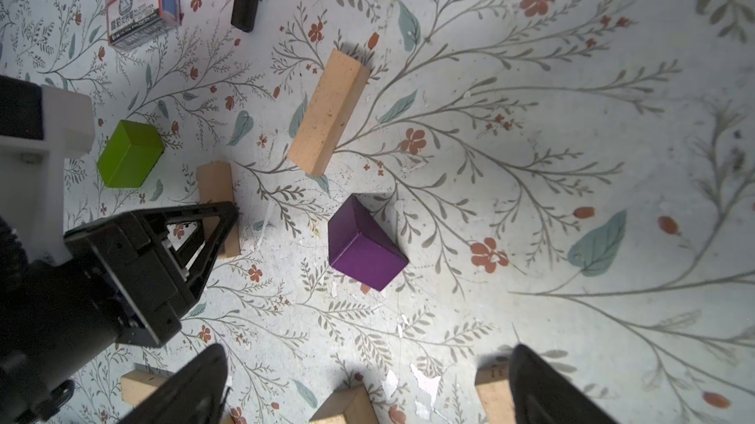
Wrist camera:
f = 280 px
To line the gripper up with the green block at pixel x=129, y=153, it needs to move 22 cm left.
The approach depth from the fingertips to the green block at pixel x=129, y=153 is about 19 cm.
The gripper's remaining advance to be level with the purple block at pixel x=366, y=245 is 7 cm.
